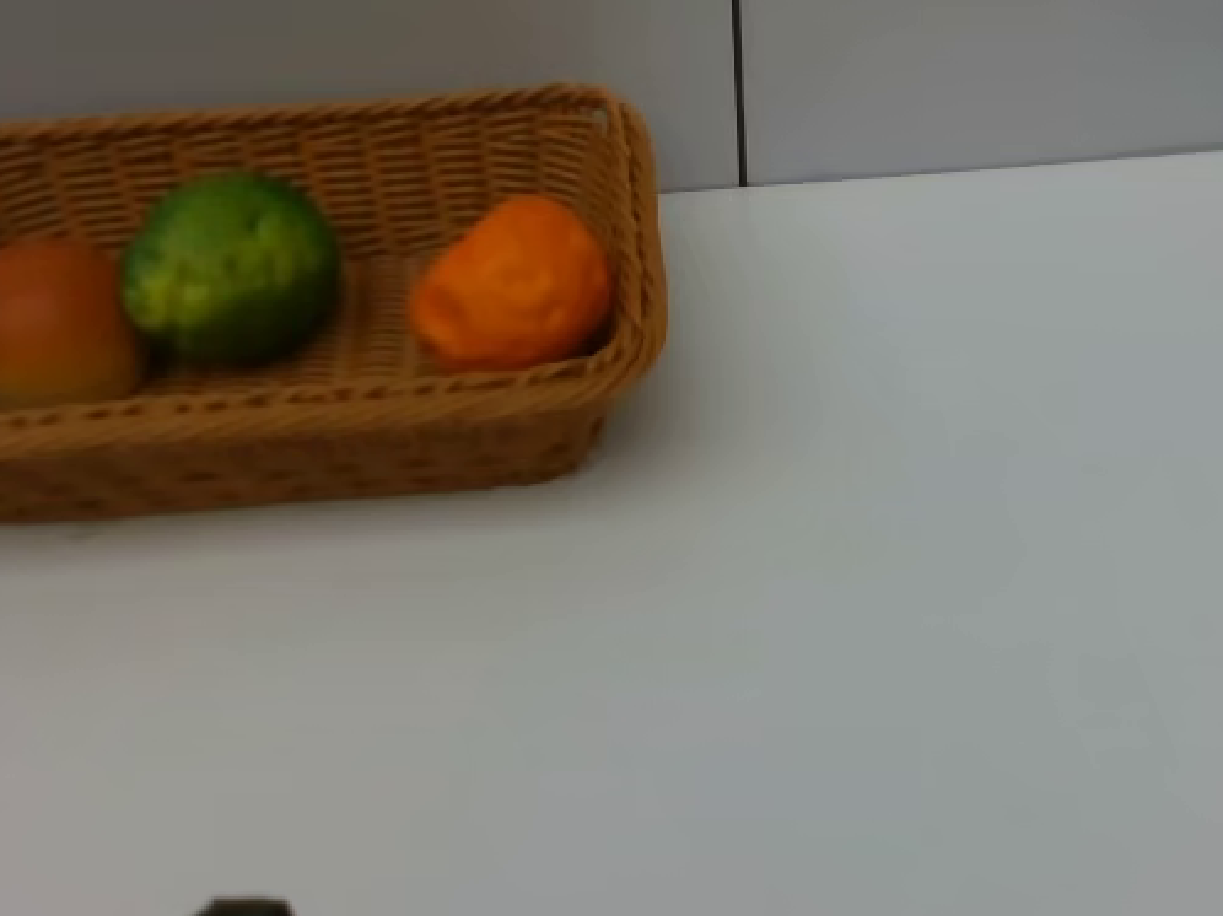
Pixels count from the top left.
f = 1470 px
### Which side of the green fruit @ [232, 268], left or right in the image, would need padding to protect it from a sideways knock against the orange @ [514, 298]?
right

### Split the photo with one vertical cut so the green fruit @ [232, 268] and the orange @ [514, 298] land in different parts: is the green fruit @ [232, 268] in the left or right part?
left

